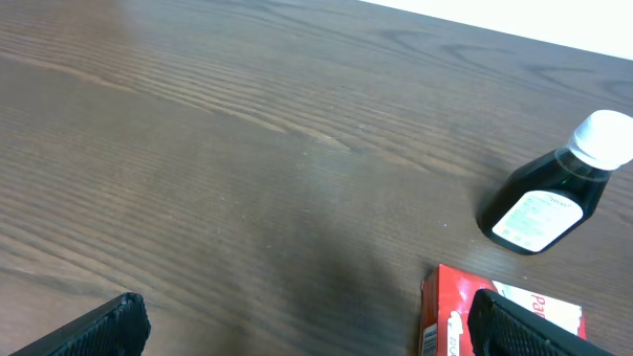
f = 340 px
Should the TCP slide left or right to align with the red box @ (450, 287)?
right
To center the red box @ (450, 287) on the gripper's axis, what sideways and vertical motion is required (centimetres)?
9.2 to the right, 7.2 down
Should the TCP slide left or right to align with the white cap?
right
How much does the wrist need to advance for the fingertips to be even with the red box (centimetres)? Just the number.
8.7
